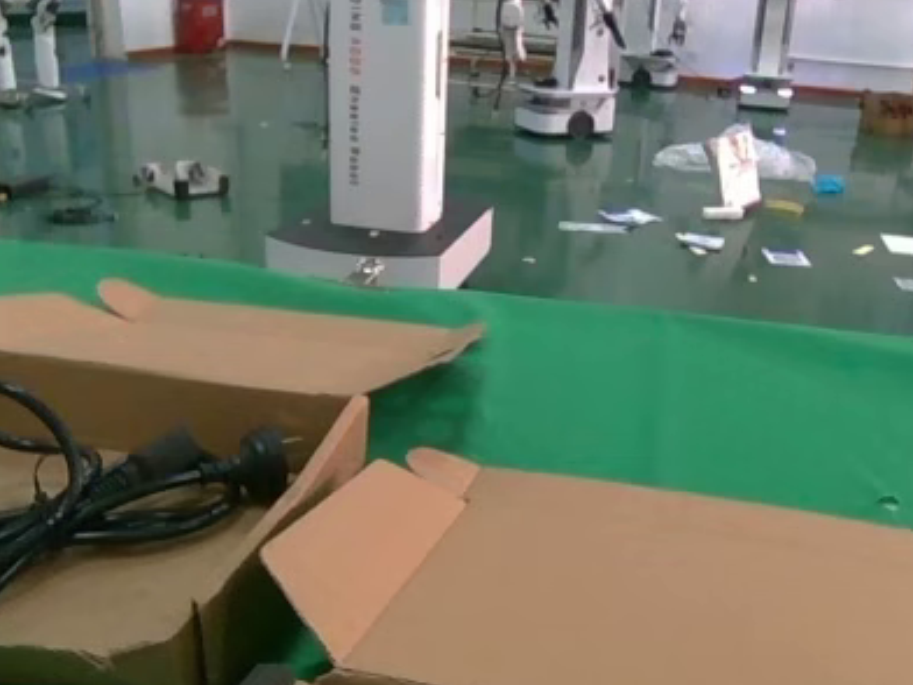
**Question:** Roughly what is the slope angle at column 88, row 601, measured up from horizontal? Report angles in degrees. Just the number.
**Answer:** 1

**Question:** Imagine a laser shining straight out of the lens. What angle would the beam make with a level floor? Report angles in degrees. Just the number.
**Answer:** 22

